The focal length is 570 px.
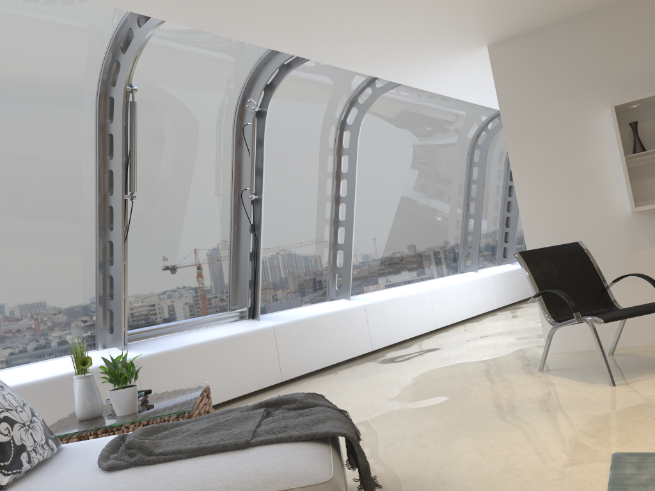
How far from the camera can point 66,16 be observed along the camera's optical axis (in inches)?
162

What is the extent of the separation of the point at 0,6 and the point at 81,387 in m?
2.60

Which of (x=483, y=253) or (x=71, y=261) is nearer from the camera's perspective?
(x=71, y=261)

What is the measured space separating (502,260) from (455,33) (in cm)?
687

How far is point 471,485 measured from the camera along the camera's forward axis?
246 cm

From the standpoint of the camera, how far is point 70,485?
6.13 feet

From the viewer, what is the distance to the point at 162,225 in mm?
5301

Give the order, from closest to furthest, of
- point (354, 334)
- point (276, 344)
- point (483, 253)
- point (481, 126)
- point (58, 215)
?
point (58, 215), point (276, 344), point (354, 334), point (481, 126), point (483, 253)

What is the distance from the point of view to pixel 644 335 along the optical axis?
4766 millimetres

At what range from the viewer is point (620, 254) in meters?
4.84

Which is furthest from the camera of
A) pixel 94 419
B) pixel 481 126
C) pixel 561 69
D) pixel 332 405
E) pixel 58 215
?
pixel 481 126

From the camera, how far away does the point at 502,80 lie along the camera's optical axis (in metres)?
5.26

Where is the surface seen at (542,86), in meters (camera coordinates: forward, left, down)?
(5.10, -1.93, -1.43)

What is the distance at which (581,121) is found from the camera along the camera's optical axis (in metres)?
4.96

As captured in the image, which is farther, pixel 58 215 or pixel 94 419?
pixel 58 215

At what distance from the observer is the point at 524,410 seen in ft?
11.4

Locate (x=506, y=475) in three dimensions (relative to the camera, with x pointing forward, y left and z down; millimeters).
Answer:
(2499, -790, 1016)

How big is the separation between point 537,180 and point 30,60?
169 inches

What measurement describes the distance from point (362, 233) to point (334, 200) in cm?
79

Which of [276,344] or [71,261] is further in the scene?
[276,344]

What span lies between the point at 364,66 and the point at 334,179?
1.98 metres

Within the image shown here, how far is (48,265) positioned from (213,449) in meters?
3.24

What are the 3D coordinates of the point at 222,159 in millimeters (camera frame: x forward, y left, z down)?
(5737, 1058, -870)
